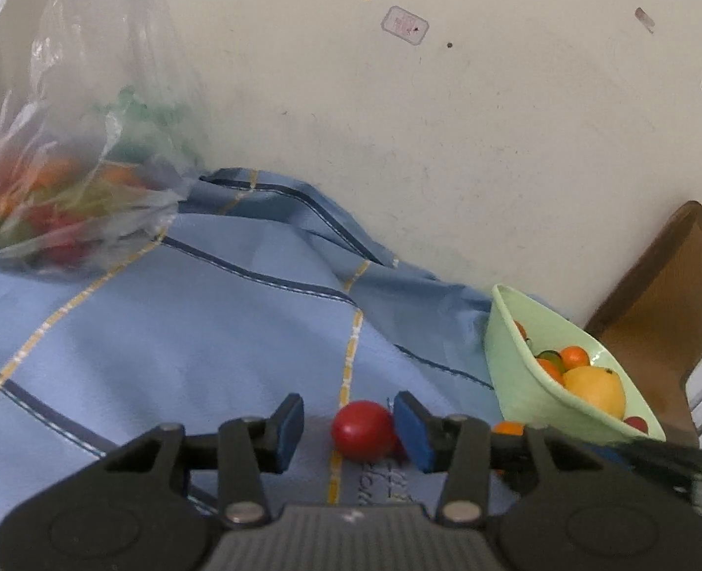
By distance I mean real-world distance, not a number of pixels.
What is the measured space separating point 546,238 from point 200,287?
0.324m

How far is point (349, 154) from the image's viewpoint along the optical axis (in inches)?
11.79

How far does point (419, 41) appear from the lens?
0.246m

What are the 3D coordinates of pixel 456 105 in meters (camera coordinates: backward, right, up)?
(-0.275, 0.088, 0.153)

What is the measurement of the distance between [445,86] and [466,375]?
0.234 m

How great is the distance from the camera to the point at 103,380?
12.9 cm

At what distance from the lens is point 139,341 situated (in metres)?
0.158

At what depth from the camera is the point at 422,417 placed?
0.114 metres

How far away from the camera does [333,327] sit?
9.12 inches

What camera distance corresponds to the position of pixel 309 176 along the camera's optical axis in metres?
0.310

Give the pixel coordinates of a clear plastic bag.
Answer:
[49,175]

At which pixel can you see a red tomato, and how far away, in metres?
(362, 429), 0.147 metres

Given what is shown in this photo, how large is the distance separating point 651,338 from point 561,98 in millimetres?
354

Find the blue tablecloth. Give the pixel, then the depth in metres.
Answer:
(196, 347), 0.173 metres

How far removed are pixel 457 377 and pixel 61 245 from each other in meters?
0.277

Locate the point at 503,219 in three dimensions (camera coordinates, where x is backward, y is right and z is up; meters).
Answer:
(-0.331, 0.147, 0.066)

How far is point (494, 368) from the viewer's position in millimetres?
271

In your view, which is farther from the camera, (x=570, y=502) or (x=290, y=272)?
(x=290, y=272)

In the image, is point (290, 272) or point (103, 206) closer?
point (103, 206)

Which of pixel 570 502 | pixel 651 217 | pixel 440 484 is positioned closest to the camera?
pixel 570 502
